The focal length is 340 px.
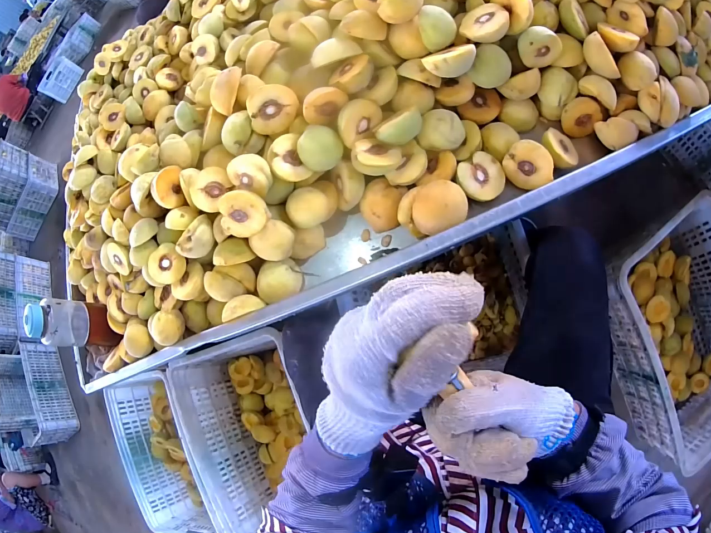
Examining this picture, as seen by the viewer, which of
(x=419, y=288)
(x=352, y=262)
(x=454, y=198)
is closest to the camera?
(x=419, y=288)

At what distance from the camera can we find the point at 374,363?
19.2cm

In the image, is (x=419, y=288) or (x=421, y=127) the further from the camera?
(x=421, y=127)

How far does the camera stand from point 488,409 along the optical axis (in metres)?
0.19

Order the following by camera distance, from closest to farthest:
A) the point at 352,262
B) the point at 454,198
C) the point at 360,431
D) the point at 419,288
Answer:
the point at 419,288, the point at 360,431, the point at 454,198, the point at 352,262

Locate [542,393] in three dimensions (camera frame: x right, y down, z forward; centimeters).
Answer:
(13.9, 9.6, 21.6)

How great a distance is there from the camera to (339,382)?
0.21 metres

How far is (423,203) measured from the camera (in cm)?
42.7

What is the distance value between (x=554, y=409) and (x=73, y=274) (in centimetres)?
94.0

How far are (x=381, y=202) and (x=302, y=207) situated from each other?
0.11 m

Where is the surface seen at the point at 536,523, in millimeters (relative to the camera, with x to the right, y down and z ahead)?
(156, 224, 202)

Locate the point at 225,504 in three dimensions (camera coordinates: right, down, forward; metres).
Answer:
(-0.322, 0.599, 0.663)

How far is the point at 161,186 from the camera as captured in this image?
1.488 feet

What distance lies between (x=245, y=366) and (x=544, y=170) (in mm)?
824

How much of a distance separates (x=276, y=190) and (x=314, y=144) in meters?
0.10

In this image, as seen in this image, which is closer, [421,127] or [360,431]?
[360,431]

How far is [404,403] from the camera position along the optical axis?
7.54 inches

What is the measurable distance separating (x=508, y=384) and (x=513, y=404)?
1.5 cm

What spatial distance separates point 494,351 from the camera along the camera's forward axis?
2.377 ft

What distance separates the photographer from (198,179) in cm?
45.8

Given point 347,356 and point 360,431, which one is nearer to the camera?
point 347,356

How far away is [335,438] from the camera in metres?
0.23

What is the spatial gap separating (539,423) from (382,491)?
0.17 meters
